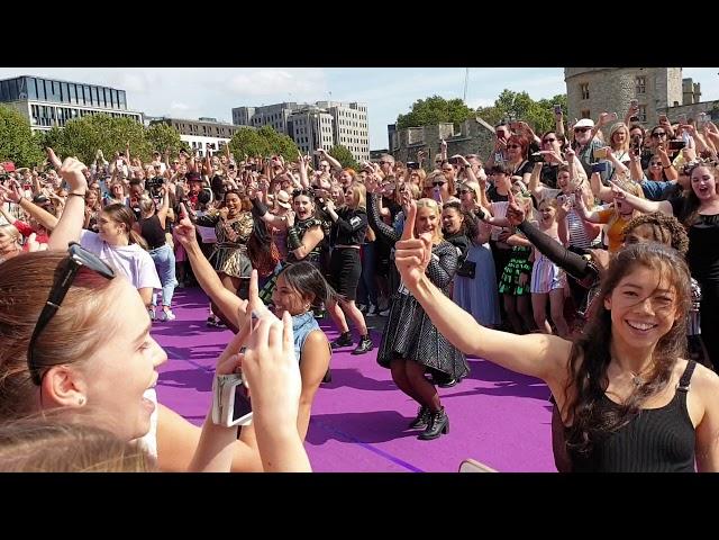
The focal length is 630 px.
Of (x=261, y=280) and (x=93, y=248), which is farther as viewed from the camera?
(x=261, y=280)

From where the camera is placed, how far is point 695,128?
7707 millimetres

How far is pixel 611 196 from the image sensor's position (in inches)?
201

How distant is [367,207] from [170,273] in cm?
360

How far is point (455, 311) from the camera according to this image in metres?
2.24

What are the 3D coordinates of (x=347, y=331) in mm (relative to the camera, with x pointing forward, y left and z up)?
(7012, 132, -683)

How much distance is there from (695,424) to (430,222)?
2.77 metres

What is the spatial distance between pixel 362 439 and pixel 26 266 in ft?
11.6

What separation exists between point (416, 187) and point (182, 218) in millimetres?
5275

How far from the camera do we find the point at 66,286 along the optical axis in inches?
51.8

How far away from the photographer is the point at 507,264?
6.48 metres

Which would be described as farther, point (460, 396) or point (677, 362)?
point (460, 396)

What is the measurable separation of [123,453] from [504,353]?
57.2 inches

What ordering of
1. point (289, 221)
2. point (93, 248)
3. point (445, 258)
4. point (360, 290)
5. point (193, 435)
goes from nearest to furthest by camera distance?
point (193, 435), point (445, 258), point (93, 248), point (289, 221), point (360, 290)

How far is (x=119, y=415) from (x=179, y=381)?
5.08 metres

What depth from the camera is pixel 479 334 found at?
219 centimetres

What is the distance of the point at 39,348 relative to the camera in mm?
1299

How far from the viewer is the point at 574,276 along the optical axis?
4.02 meters

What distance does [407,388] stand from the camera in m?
4.53

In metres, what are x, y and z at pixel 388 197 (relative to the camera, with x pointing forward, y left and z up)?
(8.45, -0.39, 0.97)

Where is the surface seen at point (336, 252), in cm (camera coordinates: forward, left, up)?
(732, 27, 20)

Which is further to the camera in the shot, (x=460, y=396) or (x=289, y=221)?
(x=289, y=221)

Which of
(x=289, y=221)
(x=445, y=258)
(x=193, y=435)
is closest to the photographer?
(x=193, y=435)
